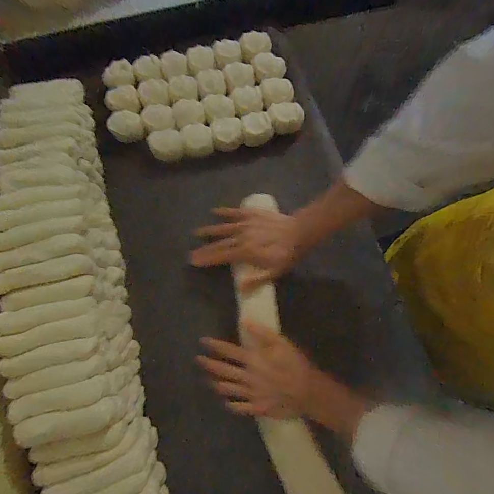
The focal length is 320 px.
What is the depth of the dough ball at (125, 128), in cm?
59.5
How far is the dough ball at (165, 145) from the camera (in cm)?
58.3
